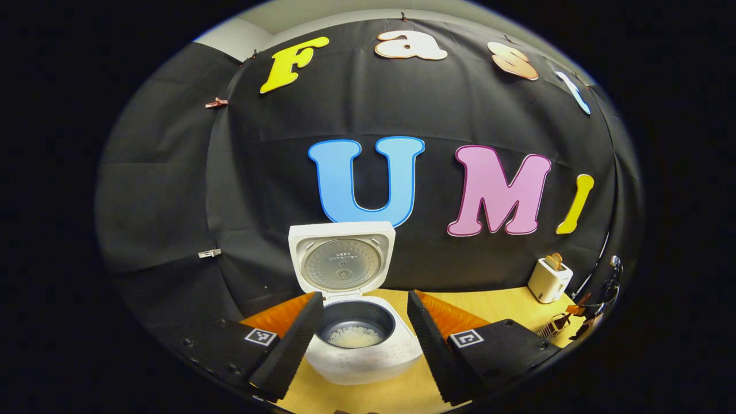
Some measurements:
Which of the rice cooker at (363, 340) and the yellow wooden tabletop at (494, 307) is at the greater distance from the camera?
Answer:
The yellow wooden tabletop, it's more distant.
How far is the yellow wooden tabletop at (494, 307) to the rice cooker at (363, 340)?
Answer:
Somewhere around 21.4 in.
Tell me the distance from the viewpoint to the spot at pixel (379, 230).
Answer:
16.3 in, roughly.
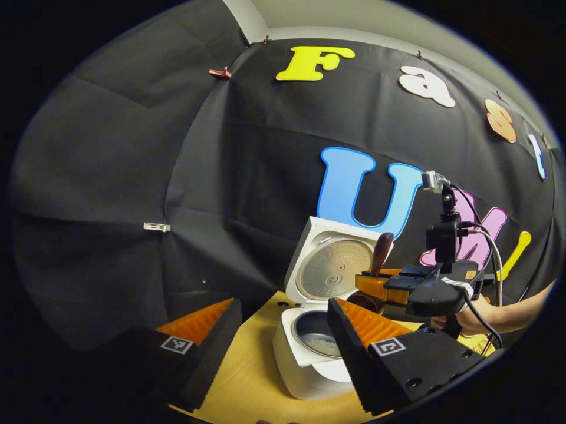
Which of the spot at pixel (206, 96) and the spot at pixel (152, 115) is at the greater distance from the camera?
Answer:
The spot at pixel (206, 96), it's more distant.
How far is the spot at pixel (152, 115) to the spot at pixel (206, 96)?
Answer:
Somewhere around 9.8 in.
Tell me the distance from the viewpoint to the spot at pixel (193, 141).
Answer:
22.6 in, roughly.
